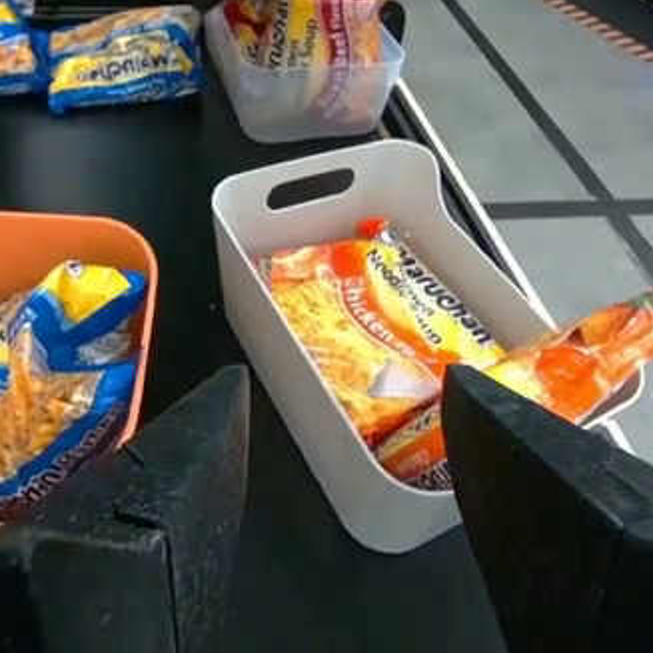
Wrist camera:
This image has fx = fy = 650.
is the blue-and-yellow packet at pixel (128, 54) thinner than 30 cm across

yes

Which is the closer of the two, the blue-and-yellow packet at pixel (128, 54) or the orange ramen packet at pixel (380, 322)?

the orange ramen packet

the depth at the white bin at pixel (394, 516)?

25.4 cm

